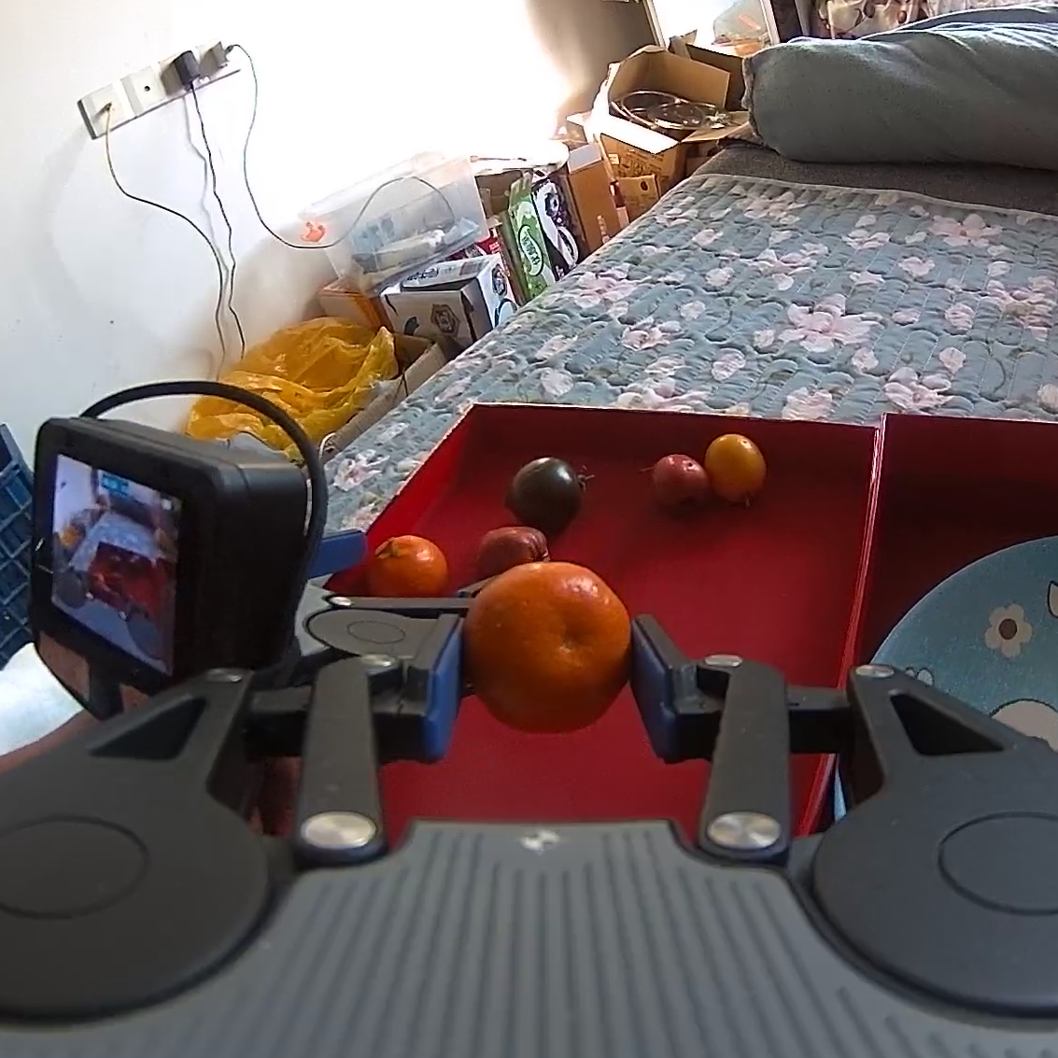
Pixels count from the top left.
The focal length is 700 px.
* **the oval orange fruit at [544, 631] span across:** 0.03 meters.
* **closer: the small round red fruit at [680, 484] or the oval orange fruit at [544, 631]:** The oval orange fruit.
